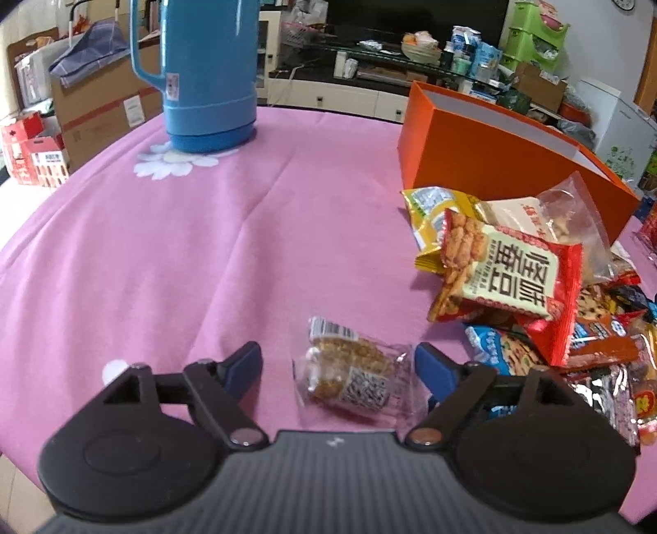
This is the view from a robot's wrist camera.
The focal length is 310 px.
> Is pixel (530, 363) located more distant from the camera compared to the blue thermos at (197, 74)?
No.
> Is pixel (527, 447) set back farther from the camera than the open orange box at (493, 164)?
No.
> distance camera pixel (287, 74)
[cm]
Approximately 133.6 cm.
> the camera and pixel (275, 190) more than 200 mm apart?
Yes.
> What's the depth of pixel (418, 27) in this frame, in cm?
Pixel (418, 27) sits about 125.8 cm away.
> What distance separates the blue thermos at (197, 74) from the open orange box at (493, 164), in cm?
Somewhere around 32.3 cm.
